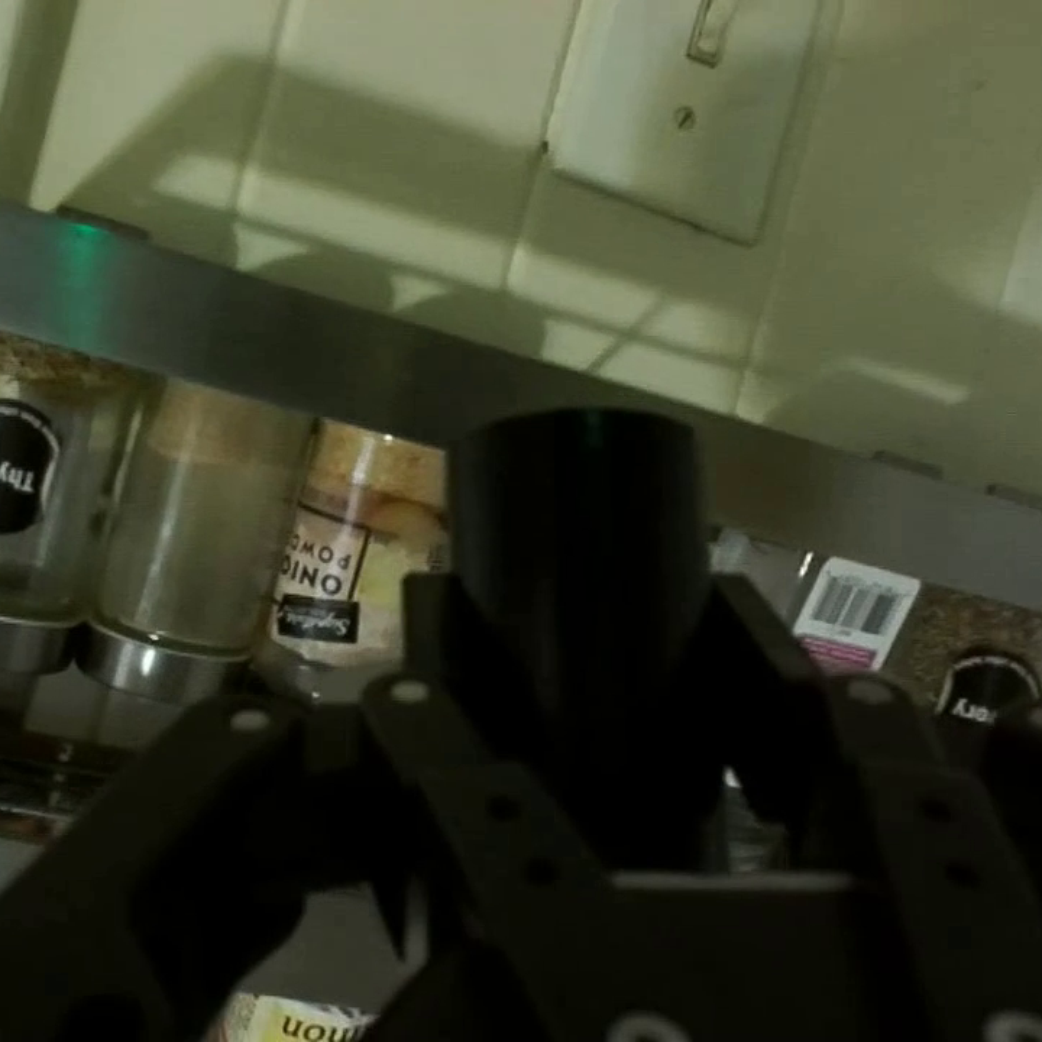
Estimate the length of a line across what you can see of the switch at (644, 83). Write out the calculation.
True size ≈ 7.5 cm
Endpoints: (564, 60), (790, 125)
Apparent size = √((790 − 564)² + (125 − 60)²) = 235 px
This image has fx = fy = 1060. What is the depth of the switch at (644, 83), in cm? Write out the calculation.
Depth = focal length × true size / apparent size = 1060 × 7.5 / 235 = 33.8 cm
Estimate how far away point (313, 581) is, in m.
0.264
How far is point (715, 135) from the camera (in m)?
0.322
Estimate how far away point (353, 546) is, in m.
0.261
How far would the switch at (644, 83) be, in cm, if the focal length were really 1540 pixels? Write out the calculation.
Depth = focal length × true size / apparent size = 1540 × 7.5 / 235 = 49.1 cm
